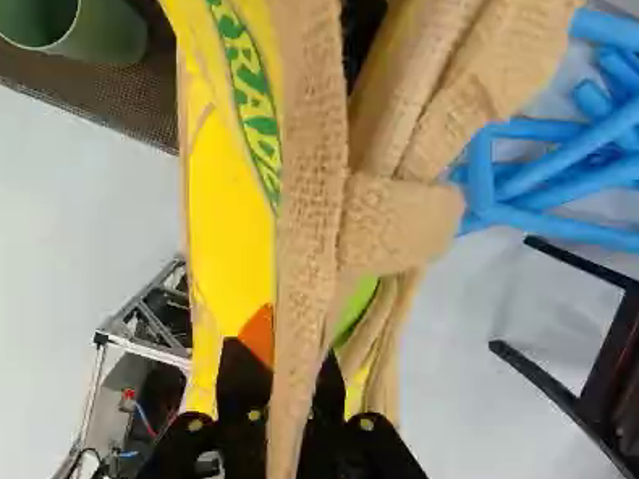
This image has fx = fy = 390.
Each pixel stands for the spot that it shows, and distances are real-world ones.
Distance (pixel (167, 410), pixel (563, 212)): 1217 millimetres.
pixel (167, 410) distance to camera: 770 millimetres.
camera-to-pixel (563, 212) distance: 1230 millimetres.
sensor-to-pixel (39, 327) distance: 1180 millimetres.
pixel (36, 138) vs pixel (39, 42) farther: Pixel (36, 138).
